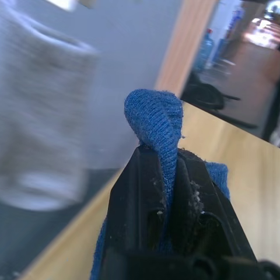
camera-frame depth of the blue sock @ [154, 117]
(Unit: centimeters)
approximately 8.6 cm
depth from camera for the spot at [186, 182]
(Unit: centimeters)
approximately 7.0 cm
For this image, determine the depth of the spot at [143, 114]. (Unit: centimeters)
approximately 8.8 cm
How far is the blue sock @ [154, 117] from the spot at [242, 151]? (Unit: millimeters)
approximately 352 mm
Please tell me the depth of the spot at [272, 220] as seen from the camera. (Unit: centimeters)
approximately 29.4 cm
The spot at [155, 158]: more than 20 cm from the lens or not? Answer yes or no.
no
